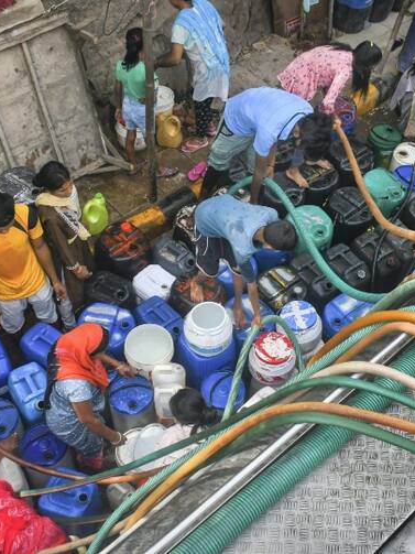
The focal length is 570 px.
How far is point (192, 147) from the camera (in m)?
6.758
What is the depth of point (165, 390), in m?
3.998
